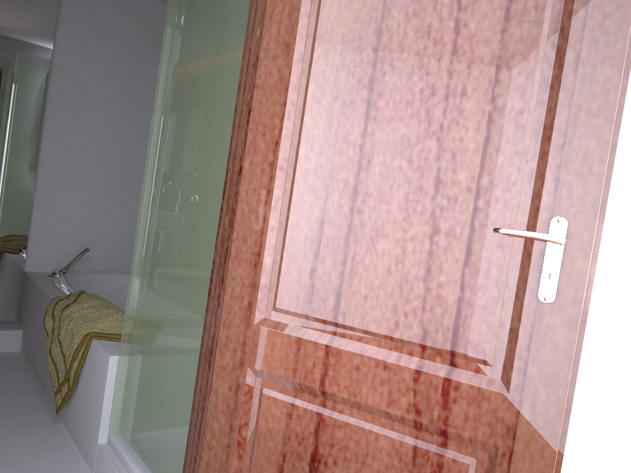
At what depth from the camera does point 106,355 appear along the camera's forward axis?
6.59 ft

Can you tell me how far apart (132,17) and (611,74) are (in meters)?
3.41

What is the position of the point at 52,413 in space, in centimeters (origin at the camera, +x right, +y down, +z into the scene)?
(-119, 80, 247)

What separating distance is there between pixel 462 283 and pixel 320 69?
1.63ft

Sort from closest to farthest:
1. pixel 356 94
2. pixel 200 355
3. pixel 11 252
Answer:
pixel 356 94, pixel 200 355, pixel 11 252

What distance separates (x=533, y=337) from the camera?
0.88m

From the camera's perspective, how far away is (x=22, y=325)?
129 inches

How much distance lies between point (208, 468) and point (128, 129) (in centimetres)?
294

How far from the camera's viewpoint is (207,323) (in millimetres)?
1254

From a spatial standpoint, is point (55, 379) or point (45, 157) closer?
point (55, 379)

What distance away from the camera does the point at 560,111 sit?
871mm

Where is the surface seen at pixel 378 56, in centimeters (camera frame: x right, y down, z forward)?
(12, -34, 102)

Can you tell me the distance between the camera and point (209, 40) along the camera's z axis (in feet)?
5.58

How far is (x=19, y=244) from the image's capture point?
10.9ft

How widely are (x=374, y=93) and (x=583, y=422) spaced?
130 cm

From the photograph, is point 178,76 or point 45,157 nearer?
point 178,76

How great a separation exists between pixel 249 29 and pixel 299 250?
20.7 inches

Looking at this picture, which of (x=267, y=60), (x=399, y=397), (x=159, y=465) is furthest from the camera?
(x=159, y=465)

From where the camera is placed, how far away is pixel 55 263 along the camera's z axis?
348 cm

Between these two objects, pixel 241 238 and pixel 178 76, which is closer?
pixel 241 238

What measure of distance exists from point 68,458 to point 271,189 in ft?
5.29

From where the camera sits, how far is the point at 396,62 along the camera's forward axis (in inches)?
39.6

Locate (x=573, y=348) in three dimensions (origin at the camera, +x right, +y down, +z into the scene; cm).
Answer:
(40, 18, 85)
